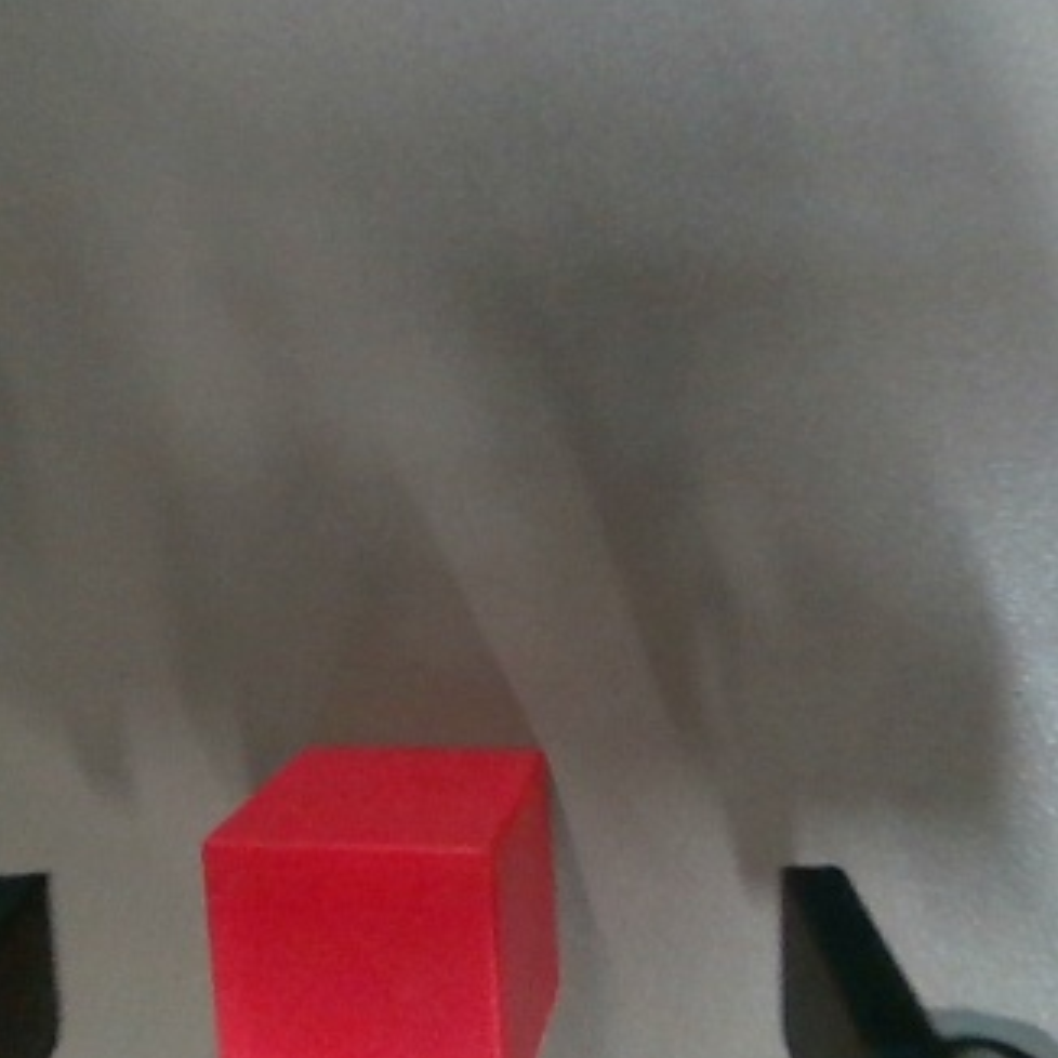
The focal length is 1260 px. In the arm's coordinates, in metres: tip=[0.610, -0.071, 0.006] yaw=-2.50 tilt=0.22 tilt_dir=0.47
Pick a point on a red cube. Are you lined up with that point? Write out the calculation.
Red cube: at (381, 916)
Going straight down, the gripper lands at: (418, 893)
Gap right in the image ≈ 0.002 m
Gap up in the image ≈ 0.008 m
Image right, in the arm's axes = (cos(yaw), sin(yaw)) = (cos(-2.50), sin(-2.50)) = (-0.801, -0.598)
Image up, in the arm's axes = (-sin(yaw), cos(yaw)) = (0.598, -0.801)
Move = gap right · image right + gap up · image up = 0.002 · (-0.801, -0.598) + 0.008 · (0.598, -0.801) = (0.003, -0.008) m
Goal = tip + move = (0.610, -0.071) + (0.003, -0.008) = (0.613, -0.079) m
Distance to move = √(0.003² + (-0.008)²) = 0.009 m
Lined up (within 0.02 m)? 0.009 < 0.02, so yes
